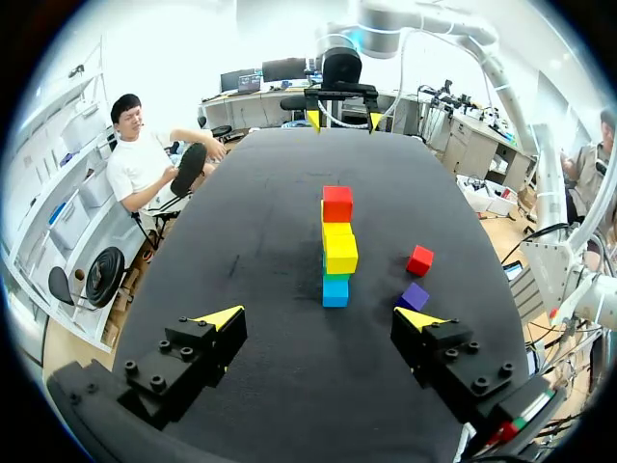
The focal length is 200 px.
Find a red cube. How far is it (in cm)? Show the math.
Position in the image: (337, 197)
Edge pixels: (337, 186), (337, 222)
Apparent size = 222 − 186 = 36 px
Actual size ≈ 4.0 cm
Depth = focal length × actual size ÷ apparent size = 200 × 4.0 ÷ 36 = 22.2 cm
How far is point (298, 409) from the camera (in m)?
0.161
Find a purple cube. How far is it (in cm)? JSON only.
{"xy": [415, 298], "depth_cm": 22.4}
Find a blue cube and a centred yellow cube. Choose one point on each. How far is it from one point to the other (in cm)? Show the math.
Blue cube: pixel (335, 288), depth ≈ 23.4 cm
Centred yellow cube: pixel (341, 250), depth ≈ 20.1 cm
Offset in the image plane ≈ 4.8 cm
Depth offset = 23.4 − 20.1 = 3.3 cm
Straight-line distance = √(offset in the image plane² + depth offset²) = √(4.8² + 3.3²) = 5.8 cm
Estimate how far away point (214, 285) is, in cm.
26.7
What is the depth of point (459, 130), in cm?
144.2
